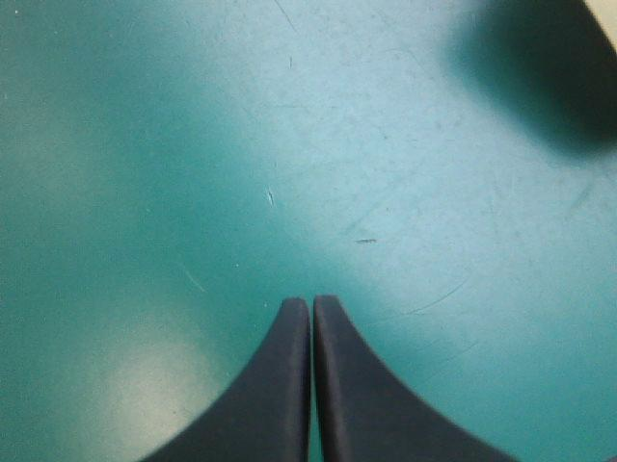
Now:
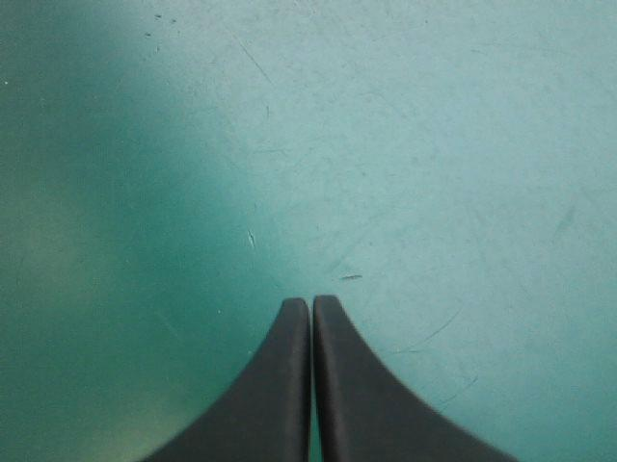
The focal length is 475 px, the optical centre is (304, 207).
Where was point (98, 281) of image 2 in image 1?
[118, 227]
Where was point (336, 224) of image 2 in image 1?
[355, 187]
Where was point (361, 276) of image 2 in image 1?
[375, 240]
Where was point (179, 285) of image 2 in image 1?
[197, 236]
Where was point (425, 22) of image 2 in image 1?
out of view
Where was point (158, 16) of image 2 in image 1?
out of view
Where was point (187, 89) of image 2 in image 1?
[207, 31]
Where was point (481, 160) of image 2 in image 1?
[505, 130]
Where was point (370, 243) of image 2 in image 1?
[387, 208]
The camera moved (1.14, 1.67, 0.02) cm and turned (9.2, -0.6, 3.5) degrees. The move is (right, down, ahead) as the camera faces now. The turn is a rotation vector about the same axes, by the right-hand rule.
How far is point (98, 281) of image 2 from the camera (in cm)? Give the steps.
In image 1: (118, 227)
Lens distortion: small
With the camera's turn undone = (118, 227) rotated by (-9.2, 0.6, -3.5) degrees = (124, 316)
Shift in y = 316 - 281 = 35 px
Pixels from centre = 316 - 207 = 109 px
Depth = (focal length * move down - pixels from centre * move ahead) / shift = (475 * 1.67 - 109 * 0.02) / 35 = (793.25 - 2.18) / 35 = 791.07 / 35 = 22.6 cm
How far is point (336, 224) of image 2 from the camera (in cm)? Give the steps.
In image 1: (355, 187)
Lens distortion: small
With the camera's turn undone = (355, 187) rotated by (-9.2, 0.6, -3.5) degrees = (361, 260)
Shift in y = 260 - 224 = 36 px
Pixels from centre = 260 - 207 = 53 px
Depth = (focal length * move down - pixels from centre * move ahead) / shift = (475 * 1.67 - 53 * 0.02) / 36 = (793.25 - 1.06) / 36 = 792.19 / 36 = 22.0 cm
